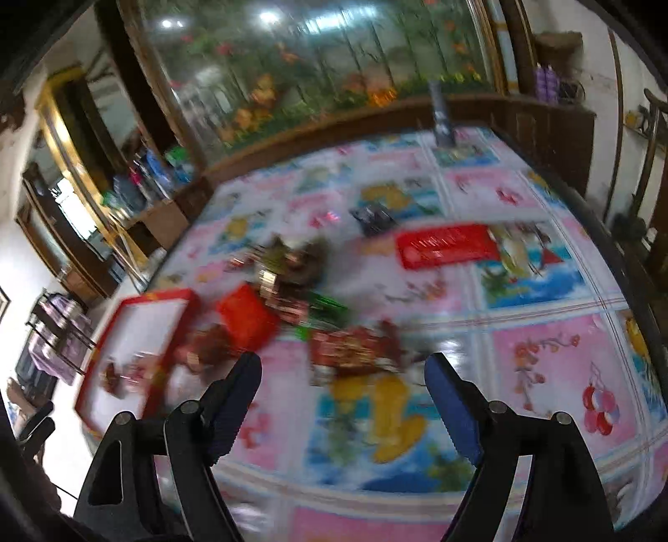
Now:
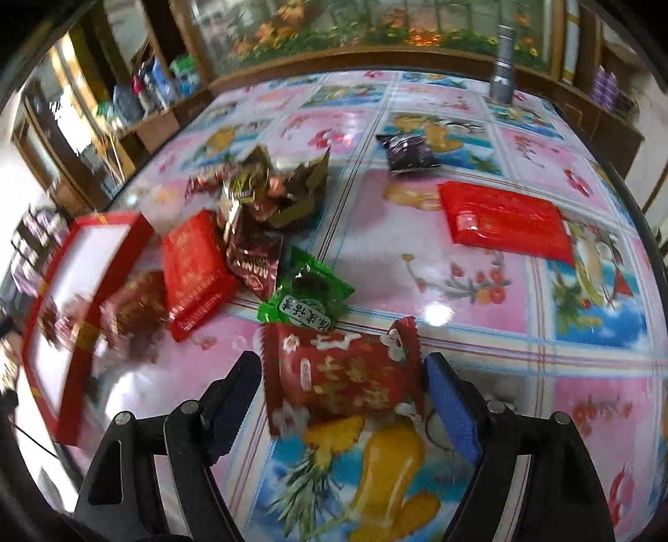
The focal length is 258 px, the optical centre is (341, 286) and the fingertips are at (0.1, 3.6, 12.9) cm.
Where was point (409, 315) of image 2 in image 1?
[385, 317]
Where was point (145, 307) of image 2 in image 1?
[216, 346]
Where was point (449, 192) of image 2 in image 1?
[401, 240]
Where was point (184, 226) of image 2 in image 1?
[233, 293]
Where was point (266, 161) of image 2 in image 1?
[281, 243]
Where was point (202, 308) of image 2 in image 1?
[258, 341]
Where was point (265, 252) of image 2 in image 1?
[295, 299]
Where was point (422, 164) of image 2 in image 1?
[383, 224]
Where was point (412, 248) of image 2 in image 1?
[381, 279]
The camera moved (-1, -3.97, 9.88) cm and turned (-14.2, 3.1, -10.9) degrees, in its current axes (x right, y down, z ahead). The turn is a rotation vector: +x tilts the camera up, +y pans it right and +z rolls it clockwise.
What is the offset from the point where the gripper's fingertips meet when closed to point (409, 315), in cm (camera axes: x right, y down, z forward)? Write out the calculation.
Match in image 1: (385, 317)
Lens distortion: small
Corrected for the turn = (385, 317) rotated by (14.2, -3.1, 10.9) degrees = (370, 260)
Shift in y = 260 - 315 = -55 px
Pixels from centre = 260 - 286 = -26 px
Depth = (focal length * move down - pixels from centre * move ahead) / shift = (258 * (-3.97) - (-26) * 9.88) / (-55) = (-1024.26 - (-256.88)) / (-55) = -767.38 / (-55) = 14.0 cm
Right of the camera = (x - centre x) * depth / focal length = (409 - 341) * 14.0 / 258 = 3.7 cm
Down from the camera = (y - centre y) * depth / focal length = (315 - 286) * 14.0 / 258 = 1.6 cm
From the fingertips = (right, down, depth) - fingertips = (3.7, 1.6, 14.0) - (0.1, 3.6, 12.9) = (3.6, -2.0, 1.1) cm
Between the fingers? maybe
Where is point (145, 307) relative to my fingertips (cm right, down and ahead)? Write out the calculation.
Match in image 1: (216, 346)
Lens distortion: too large to triangulate
Estimated depth ~ 14.4 cm
Right of the camera ~ -14.0 cm
Down from the camera ~ 1.4 cm
From the fingertips = (right, down, depth) - fingertips = (-14.0, 1.4, 14.4) - (0.1, 3.6, 12.9) = (-14.1, -2.2, 1.5) cm
Between the fingers? no
